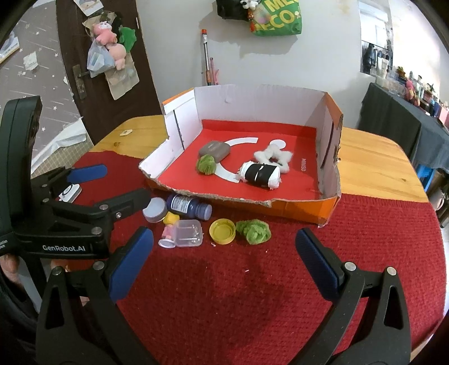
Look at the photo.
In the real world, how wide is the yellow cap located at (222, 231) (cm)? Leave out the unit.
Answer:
3.1
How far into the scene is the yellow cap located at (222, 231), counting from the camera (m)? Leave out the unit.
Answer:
0.201
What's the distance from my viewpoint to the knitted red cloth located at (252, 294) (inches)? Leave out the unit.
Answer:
5.7
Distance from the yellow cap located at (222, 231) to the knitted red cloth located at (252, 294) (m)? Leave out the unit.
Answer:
0.084
